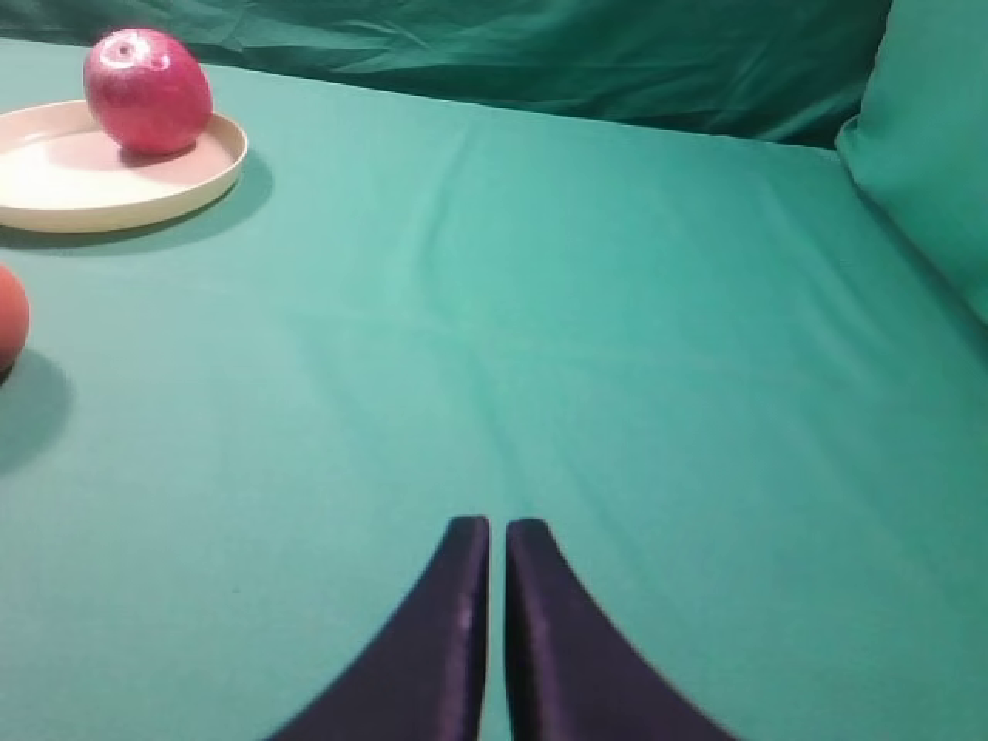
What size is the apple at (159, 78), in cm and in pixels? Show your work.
Real size ~ 8.0 cm
Edge pixels: (106, 132), (188, 50)
Apparent size = sqrt((188 - 106)**2 + (132 - 50)**2) = 116 px
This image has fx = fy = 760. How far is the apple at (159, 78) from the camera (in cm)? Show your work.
Depth = focal length * real size / apparent size = 760 * 8.0 / 116 = 52.4 cm
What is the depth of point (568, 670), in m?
0.08
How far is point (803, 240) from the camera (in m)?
0.52
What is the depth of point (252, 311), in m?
0.41
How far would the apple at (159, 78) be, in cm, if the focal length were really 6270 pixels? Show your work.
Depth = focal length * real size / apparent size = 6270 * 8.0 / 116 = 432.4 cm
